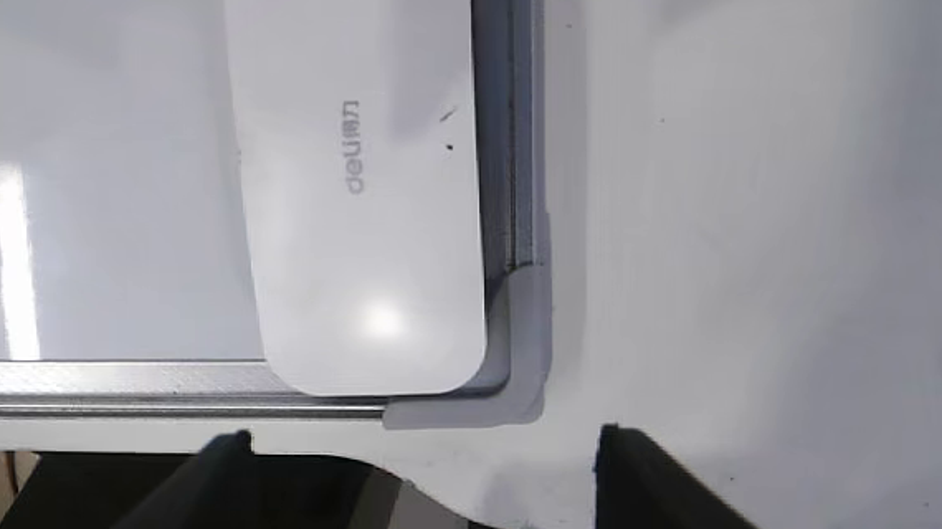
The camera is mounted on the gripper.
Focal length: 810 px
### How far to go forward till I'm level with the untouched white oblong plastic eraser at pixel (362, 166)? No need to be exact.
About 102 millimetres.

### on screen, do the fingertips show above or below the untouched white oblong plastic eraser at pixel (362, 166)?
Below.

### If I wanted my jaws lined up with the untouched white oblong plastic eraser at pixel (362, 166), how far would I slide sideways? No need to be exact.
13 millimetres to the left.

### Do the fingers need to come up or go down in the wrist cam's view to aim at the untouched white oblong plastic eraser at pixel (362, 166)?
Up.

